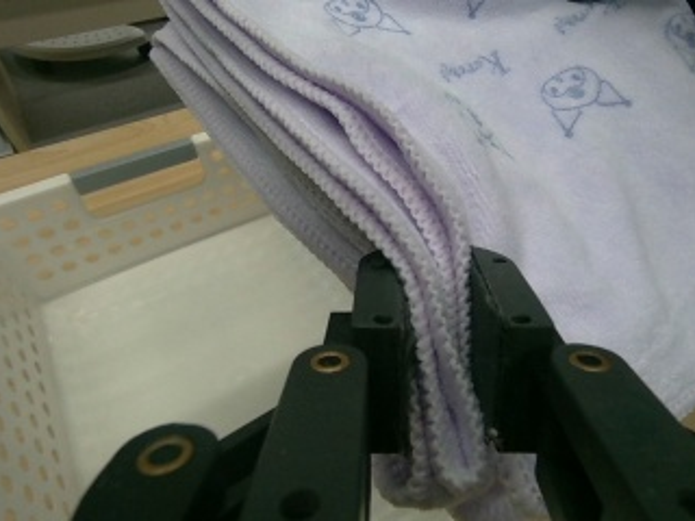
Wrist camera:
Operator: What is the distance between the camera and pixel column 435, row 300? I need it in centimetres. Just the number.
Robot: 8.9
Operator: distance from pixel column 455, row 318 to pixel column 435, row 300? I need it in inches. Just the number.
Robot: 0.2
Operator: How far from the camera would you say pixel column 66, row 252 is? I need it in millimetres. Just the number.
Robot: 336
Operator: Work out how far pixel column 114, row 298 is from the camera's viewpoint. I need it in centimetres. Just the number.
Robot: 35.0
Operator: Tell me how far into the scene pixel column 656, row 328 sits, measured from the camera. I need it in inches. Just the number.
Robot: 4.9
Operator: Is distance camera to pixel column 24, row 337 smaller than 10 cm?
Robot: no
